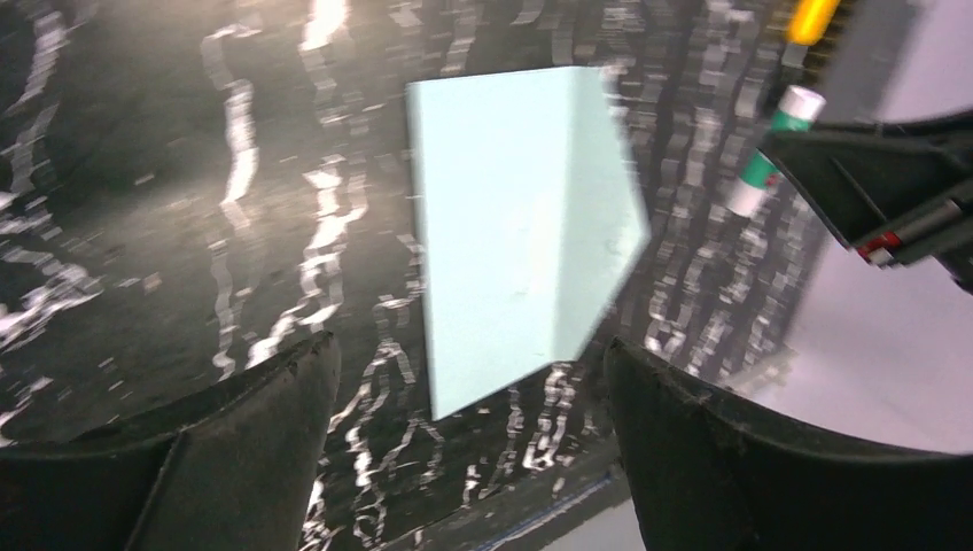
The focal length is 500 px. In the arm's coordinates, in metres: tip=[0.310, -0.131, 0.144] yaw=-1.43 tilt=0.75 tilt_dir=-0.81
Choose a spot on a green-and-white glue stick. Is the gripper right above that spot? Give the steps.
Green-and-white glue stick: pixel (802, 103)
Spot straight below the gripper: (314, 221)
Offset right in the image ≈ 0.254 m
Offset up in the image ≈ 0.046 m
Image right, in the arm's axes = (cos(yaw), sin(yaw)) = (cos(-1.43), sin(-1.43)) = (0.140, -0.990)
Image up, in the arm's axes = (-sin(yaw), cos(yaw)) = (0.990, 0.140)
Move = offset right × image right + offset up × image up = 0.254 × (0.140, -0.990) + 0.046 × (0.990, 0.140) = (0.081, -0.245) m
Goal = tip + move = (0.310, -0.131) + (0.081, -0.245) = (0.391, -0.376) m
Length of the move = √(0.081² + (-0.245)²) = 0.258 m
Lined up (within 0.02 m)? 0.258 ≥ 0.02, so no
